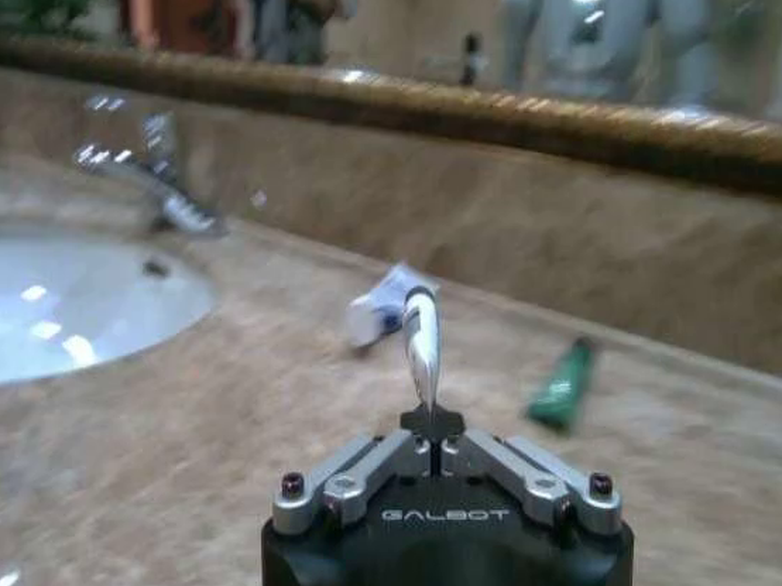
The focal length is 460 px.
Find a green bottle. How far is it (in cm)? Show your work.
Location: (554, 405)
Endpoints: (552, 374), (584, 391)
Size in the image = √((584 − 552)² + (391 − 374)²) = 36 px
True size ≈ 2.7 cm
Depth = focal length × true size ÷ size in the image = 460 × 2.7 ÷ 36 = 34.5 cm
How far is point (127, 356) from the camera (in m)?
0.353
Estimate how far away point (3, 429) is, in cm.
26.8
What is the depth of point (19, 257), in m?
0.507
